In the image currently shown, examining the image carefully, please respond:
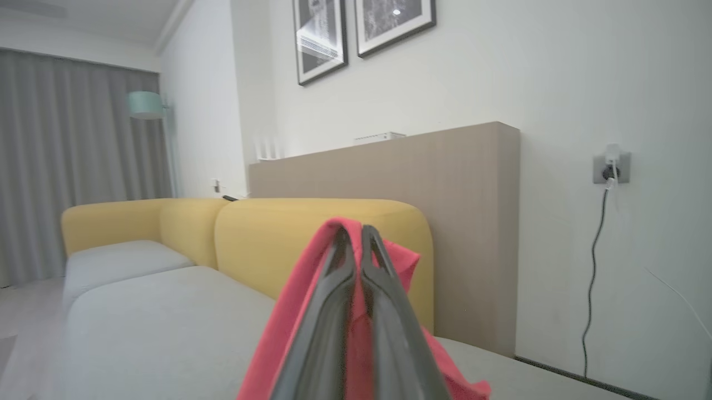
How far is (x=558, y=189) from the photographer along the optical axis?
880mm

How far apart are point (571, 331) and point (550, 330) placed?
0.203 ft

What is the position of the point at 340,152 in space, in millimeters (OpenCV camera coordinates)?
(-72, -260, 1181)

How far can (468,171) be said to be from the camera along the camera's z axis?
818 mm

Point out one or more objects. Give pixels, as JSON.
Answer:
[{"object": "red garment", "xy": [289, 316]}]

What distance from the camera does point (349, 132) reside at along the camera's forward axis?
148.0 centimetres

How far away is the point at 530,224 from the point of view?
0.945 m

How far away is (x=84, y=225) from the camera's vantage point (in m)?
2.069

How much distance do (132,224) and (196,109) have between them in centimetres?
108.9

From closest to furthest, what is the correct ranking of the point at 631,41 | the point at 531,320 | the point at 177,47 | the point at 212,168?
the point at 631,41, the point at 531,320, the point at 212,168, the point at 177,47

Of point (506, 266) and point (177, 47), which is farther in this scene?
point (177, 47)

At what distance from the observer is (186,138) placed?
2.504 m

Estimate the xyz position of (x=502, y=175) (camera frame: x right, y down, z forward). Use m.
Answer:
(0.428, -0.109, 0.794)

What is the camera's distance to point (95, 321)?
2.597 feet

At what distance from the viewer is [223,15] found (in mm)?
1760

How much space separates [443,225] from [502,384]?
1.626 ft

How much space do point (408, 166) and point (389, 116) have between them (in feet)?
1.487

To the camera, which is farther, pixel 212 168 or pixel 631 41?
pixel 212 168
